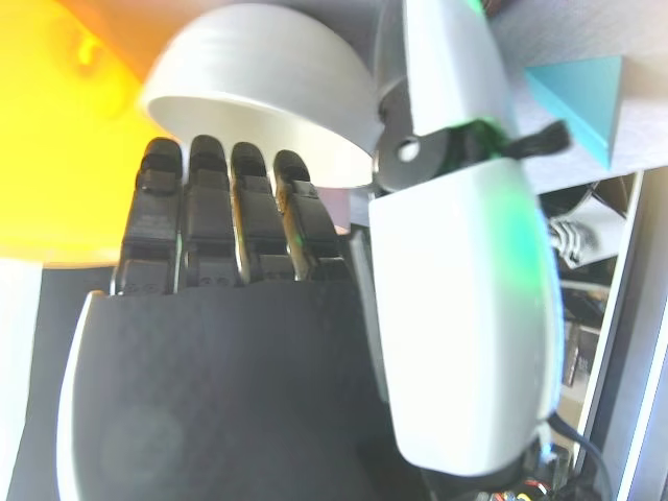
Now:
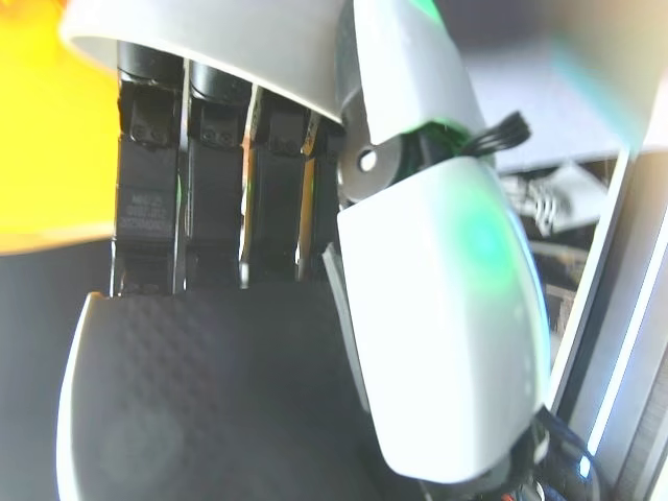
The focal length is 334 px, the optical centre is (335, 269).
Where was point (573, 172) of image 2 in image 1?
[596, 205]
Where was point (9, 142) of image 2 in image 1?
[78, 176]
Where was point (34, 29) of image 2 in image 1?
[104, 88]
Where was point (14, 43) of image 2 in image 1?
[88, 99]
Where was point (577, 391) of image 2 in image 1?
[604, 427]
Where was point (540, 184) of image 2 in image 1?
[562, 220]
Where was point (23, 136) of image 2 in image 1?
[88, 171]
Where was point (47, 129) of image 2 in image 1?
[107, 166]
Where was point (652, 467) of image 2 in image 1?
out of view
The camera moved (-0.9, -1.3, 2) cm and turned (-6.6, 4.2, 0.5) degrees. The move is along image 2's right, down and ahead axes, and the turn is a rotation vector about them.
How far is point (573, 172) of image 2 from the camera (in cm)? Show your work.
Match in image 1: (596, 205)
Lens distortion: too large to triangulate
Depth by eye: about 94.3 cm
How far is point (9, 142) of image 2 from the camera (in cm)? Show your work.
Match in image 1: (78, 176)
Lens distortion: too large to triangulate
Depth by eye: about 14.9 cm
